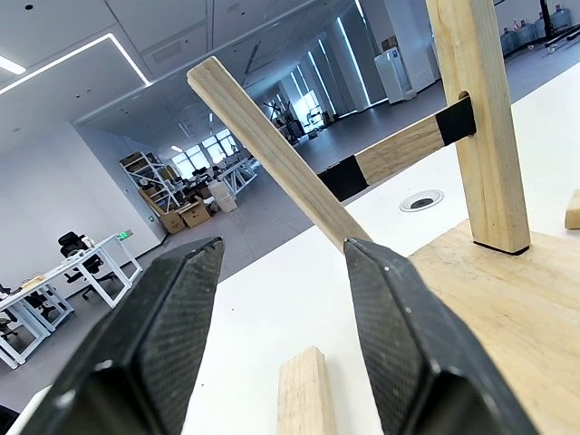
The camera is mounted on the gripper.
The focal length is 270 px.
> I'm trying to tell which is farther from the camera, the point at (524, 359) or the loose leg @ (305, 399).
The loose leg @ (305, 399)
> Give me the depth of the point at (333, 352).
Around 0.238m
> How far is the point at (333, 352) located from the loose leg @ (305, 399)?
Around 0.061m
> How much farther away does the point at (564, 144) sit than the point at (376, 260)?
Around 0.270m
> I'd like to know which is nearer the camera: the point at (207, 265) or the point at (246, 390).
The point at (207, 265)
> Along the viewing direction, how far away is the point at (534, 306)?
Around 0.162m
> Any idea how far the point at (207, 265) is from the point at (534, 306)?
Around 0.190m
